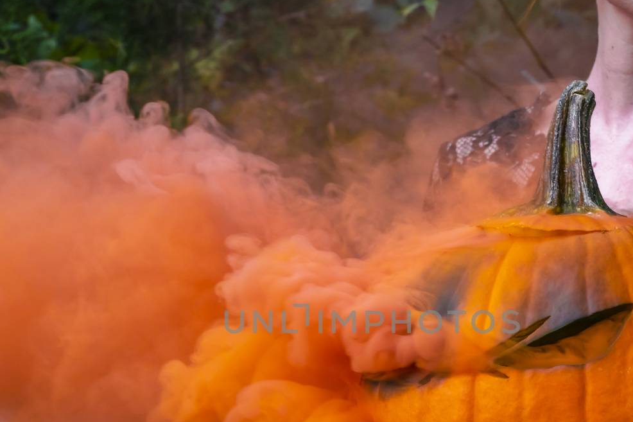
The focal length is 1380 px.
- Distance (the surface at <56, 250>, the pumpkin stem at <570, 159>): 16 inches
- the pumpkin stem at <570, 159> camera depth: 42 inches
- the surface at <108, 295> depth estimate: 43 inches
